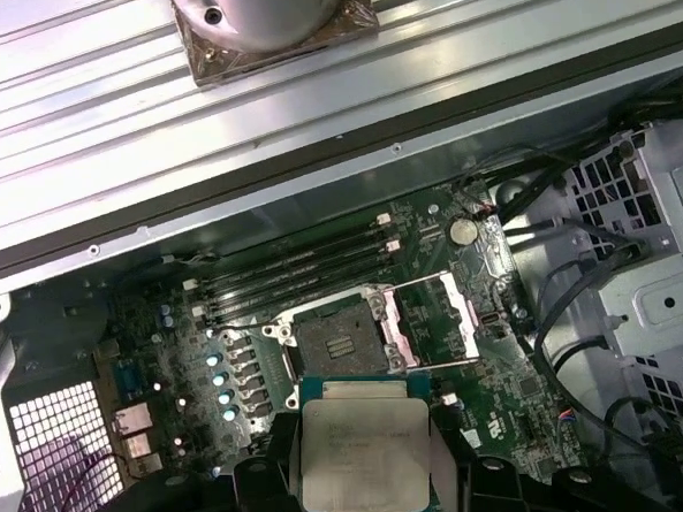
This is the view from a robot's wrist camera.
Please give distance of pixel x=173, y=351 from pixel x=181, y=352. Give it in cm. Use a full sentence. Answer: Pixel x=173, y=351 and pixel x=181, y=352 sit about 0.6 centimeters from each other.
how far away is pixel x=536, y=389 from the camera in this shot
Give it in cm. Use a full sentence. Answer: Measured from the camera, pixel x=536, y=389 is 33.4 centimeters away.
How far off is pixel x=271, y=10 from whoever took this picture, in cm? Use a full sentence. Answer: Pixel x=271, y=10 lies at roughly 32.9 centimeters from the camera.
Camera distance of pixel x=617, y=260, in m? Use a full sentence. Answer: The camera sees pixel x=617, y=260 at a depth of 0.270 meters.
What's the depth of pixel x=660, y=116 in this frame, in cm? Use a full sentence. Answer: Seen from the camera, pixel x=660, y=116 lies at a depth of 26.7 centimeters.
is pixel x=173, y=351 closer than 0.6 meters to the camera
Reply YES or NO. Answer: YES.
